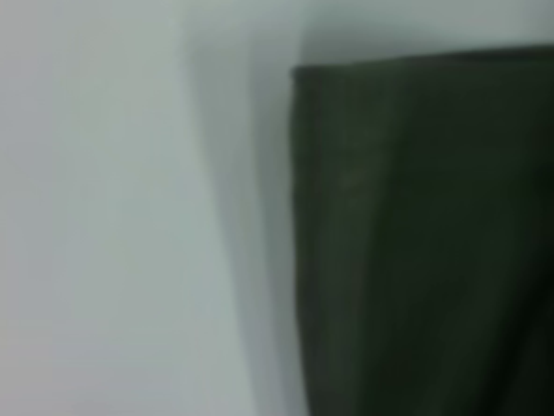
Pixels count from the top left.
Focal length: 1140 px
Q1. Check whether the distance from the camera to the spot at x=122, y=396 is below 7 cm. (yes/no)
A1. no

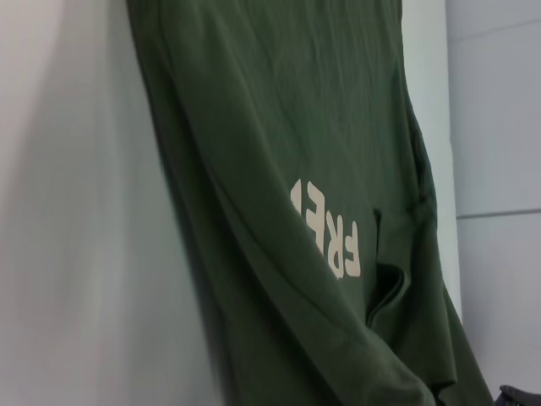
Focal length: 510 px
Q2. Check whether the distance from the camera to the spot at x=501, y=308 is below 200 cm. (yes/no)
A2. yes

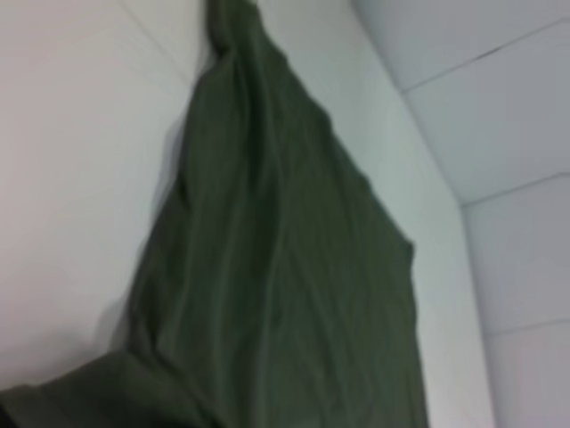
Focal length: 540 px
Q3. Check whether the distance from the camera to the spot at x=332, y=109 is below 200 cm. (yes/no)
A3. yes

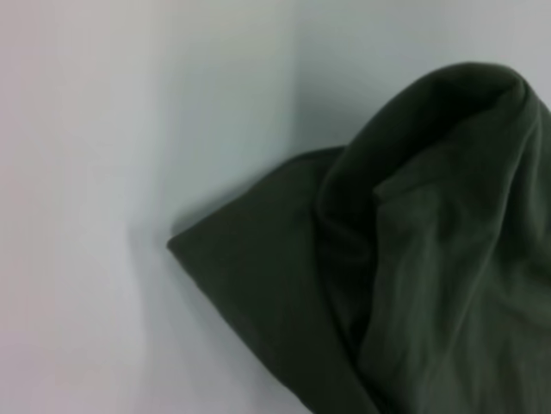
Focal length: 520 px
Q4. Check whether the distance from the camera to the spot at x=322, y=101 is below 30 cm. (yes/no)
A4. yes

